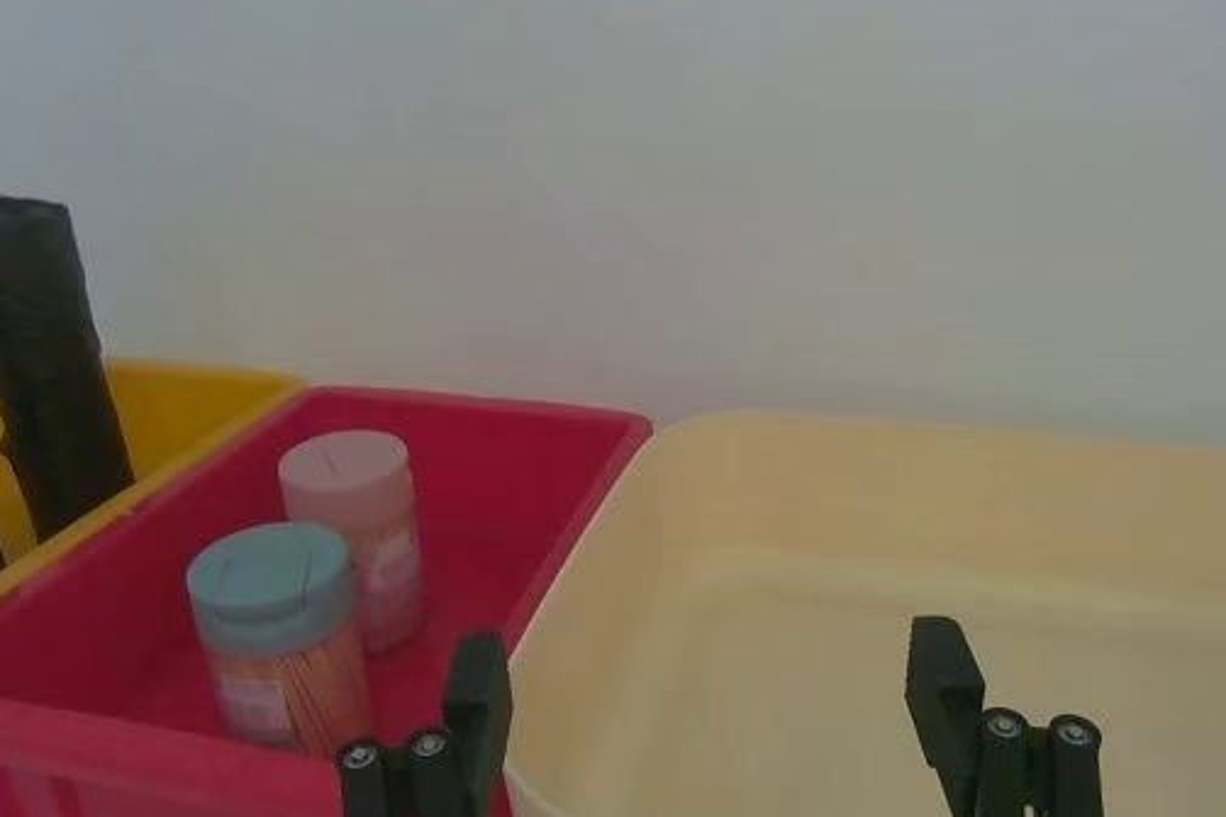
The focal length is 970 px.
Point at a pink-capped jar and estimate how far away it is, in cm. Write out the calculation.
Position in the image: (347, 479)
Opposite edges: (338, 434), (374, 652)
Size in pixels = sqrt((374 - 338)^2 + (652 - 434)^2) = 221 px
True size: about 9.1 cm
Depth = focal length * true size / size in pixels = 970 * 9.1 / 221 = 39.9 cm
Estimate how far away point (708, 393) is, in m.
0.555
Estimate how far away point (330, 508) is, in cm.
36.3
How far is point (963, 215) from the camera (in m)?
0.485
